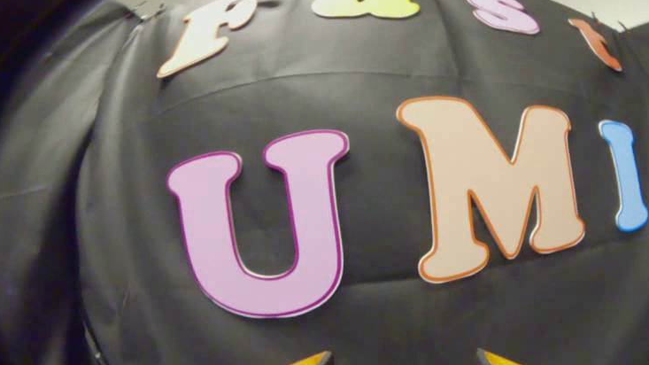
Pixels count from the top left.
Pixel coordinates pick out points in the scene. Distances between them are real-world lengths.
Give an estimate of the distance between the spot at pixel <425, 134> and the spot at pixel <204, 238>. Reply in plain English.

Best guess: 39.1 cm.

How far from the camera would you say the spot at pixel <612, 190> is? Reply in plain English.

Estimated at 36.4 cm.

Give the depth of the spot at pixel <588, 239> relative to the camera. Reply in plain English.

About 34.8 cm from the camera.

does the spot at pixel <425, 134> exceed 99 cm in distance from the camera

no

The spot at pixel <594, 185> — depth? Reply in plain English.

I'd say 37.0 cm.

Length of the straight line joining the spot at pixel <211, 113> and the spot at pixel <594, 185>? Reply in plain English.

Around 72.1 cm.

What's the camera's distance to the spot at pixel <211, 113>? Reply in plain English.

I'd estimate 49.0 cm.

